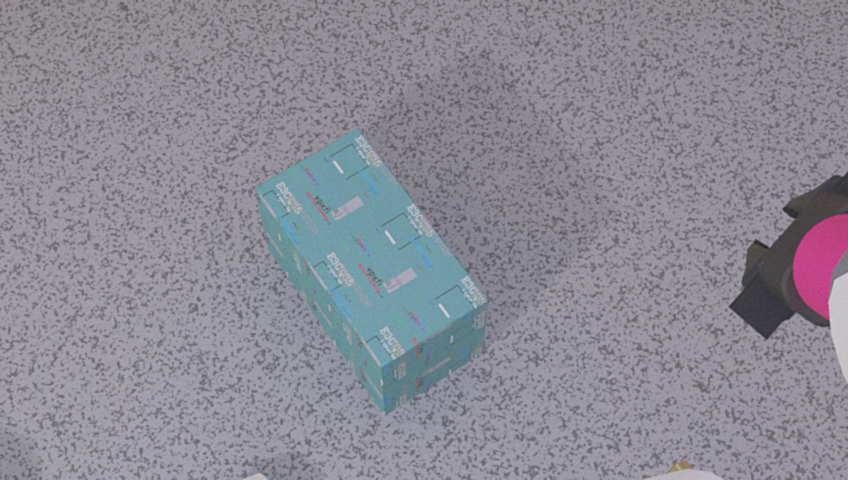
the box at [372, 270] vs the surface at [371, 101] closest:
the box at [372, 270]
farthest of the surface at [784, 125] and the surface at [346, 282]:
the surface at [784, 125]
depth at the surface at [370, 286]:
79 centimeters
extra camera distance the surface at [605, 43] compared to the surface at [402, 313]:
17 centimeters
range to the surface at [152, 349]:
86 centimeters
